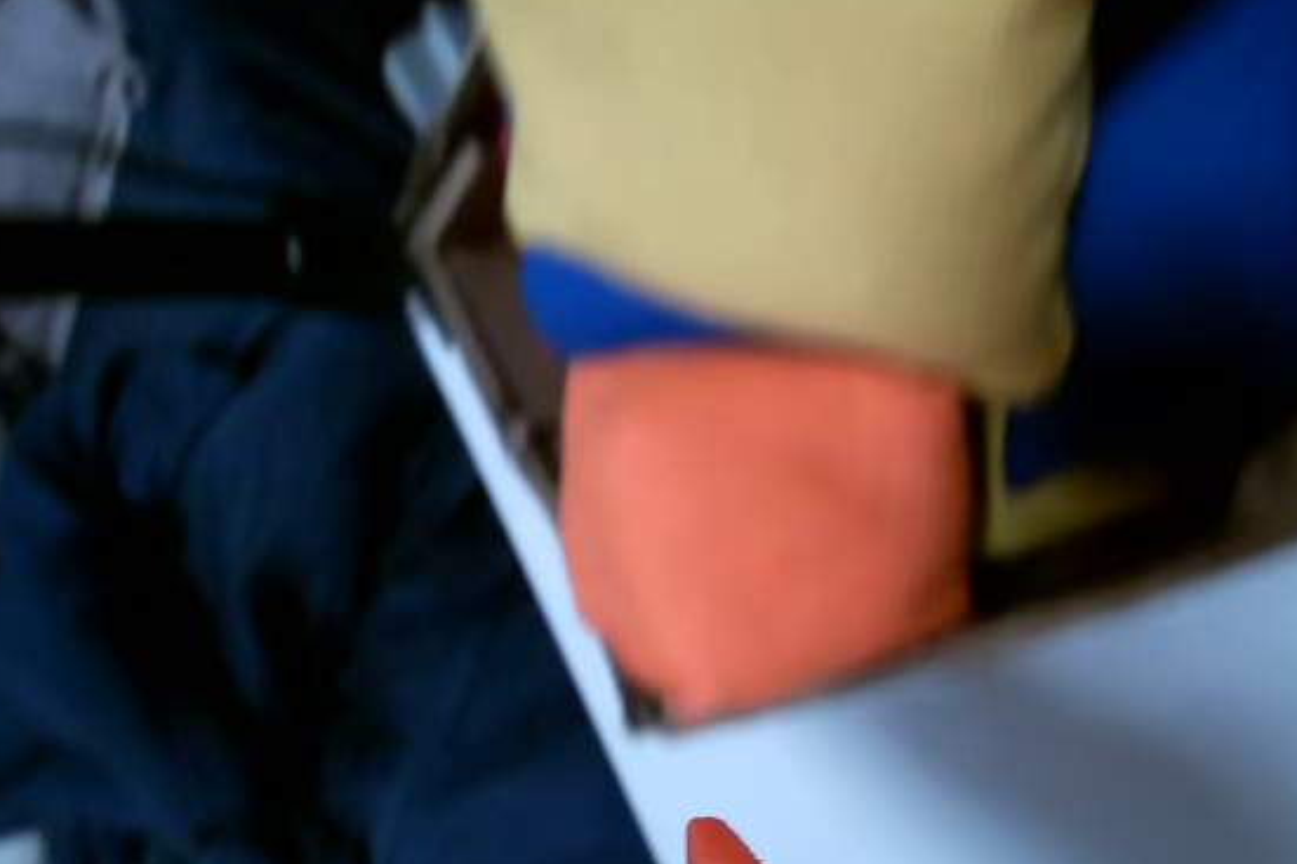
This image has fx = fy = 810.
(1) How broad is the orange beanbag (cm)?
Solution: ~6.8 cm.
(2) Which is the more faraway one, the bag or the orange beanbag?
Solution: The orange beanbag.
